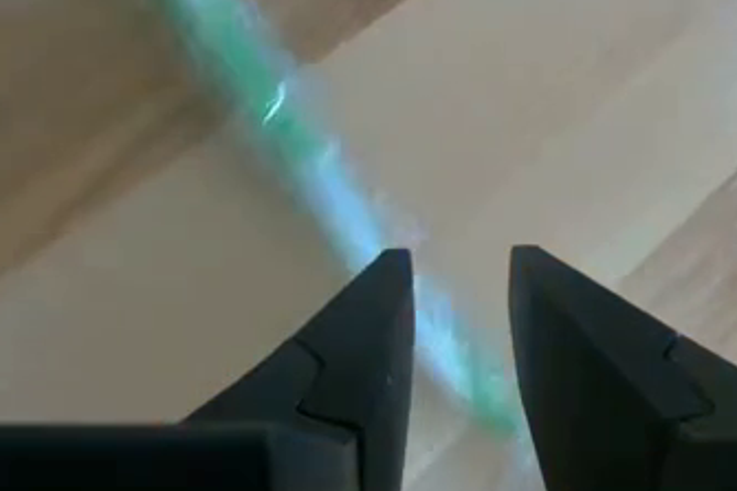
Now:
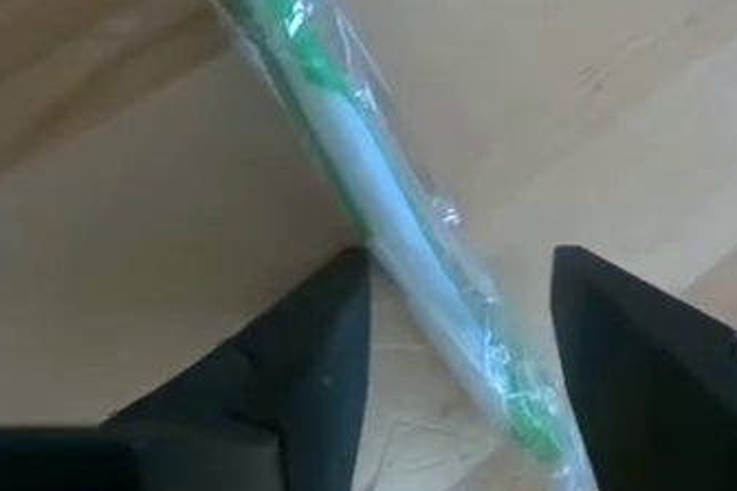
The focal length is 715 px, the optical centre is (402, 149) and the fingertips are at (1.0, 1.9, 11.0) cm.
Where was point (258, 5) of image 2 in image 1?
[245, 84]
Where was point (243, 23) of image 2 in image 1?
[231, 103]
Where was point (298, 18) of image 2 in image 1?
[279, 93]
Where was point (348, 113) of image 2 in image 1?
[326, 170]
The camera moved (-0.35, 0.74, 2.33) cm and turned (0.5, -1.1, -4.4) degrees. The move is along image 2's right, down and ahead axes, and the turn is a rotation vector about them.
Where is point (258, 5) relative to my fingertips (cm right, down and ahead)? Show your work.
Match in image 1: (245, 84)
Lens distortion: small
Without the rotation = (245, 84) rotated by (-0.5, 1.1, 4.4) degrees = (265, 79)
Disparity in y = 79 - 5 = 74 px
Pixels from centre = 79 - 149 = -70 px
Depth = (focal length * move down - pixels from centre * move ahead) / disparity = (715 * 0.74 - (-70) * 2.33) / 74 = (529.1 - (-163.1)) / 74 = 692.2 / 74 = 9.4 cm
Right of the camera = (x - centre x) * depth / focal length = (258 - 402) * 9.4 / 715 = -1.9 cm
Down from the camera = (y - centre y) * depth / focal length = (5 - 149) * 9.4 / 715 = -1.9 cm
From the fingertips = (right, down, depth) - fingertips = (-1.9, -1.9, 9.4) - (1.0, 1.9, 11.0) = (-2.9, -3.8, -1.6) cm
Between the fingers? no
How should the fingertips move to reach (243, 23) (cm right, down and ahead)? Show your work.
Match in image 1: (231, 103)
Lens distortion: small
Without the rotation = (231, 103) rotated by (-0.5, 1.1, 4.4) degrees = (249, 97)
Disparity in y = 97 - 23 = 74 px
Pixels from centre = 97 - 149 = -52 px
Depth = (focal length * move down - pixels from centre * move ahead) / disparity = (715 * 0.74 - (-52) * 2.33) / 74 = (529.1 - (-121.16)) / 74 = 650.26 / 74 = 8.8 cm
Right of the camera = (x - centre x) * depth / focal length = (243 - 402) * 8.8 / 715 = -2.0 cm
Down from the camera = (y - centre y) * depth / focal length = (23 - 149) * 8.8 / 715 = -1.6 cm
From the fingertips = (right, down, depth) - fingertips = (-2.0, -1.6, 8.8) - (1.0, 1.9, 11.0) = (-3.0, -3.5, -2.2) cm
Between the fingers? no
